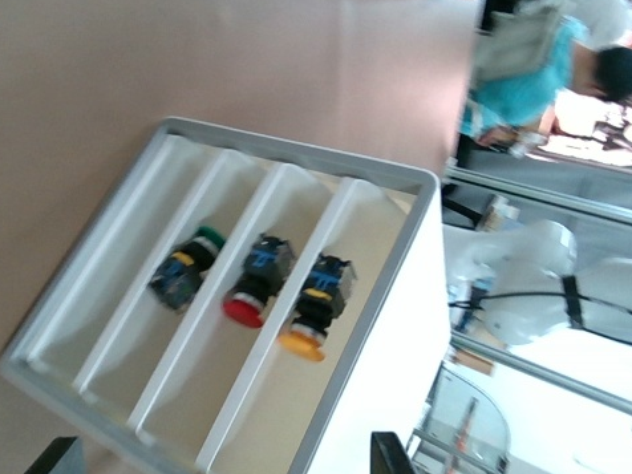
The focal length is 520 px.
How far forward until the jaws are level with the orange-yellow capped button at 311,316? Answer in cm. 22.4 cm.
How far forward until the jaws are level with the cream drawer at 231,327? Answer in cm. 27.0 cm.
